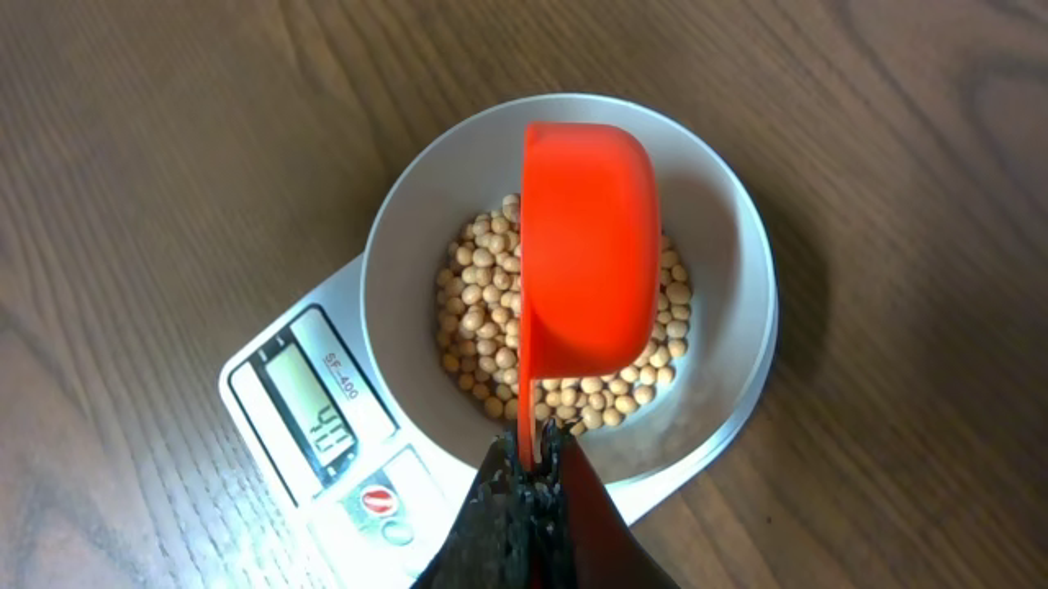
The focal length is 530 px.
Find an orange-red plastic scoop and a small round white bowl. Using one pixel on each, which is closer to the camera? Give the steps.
Orange-red plastic scoop: pixel (585, 246), depth ≈ 10.0 cm
Small round white bowl: pixel (731, 221), depth ≈ 16.0 cm
Comparison: 10.0 < 16.0
Answer: orange-red plastic scoop
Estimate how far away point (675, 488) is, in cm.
19.6
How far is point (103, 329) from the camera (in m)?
0.261
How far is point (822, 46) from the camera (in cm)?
25.3
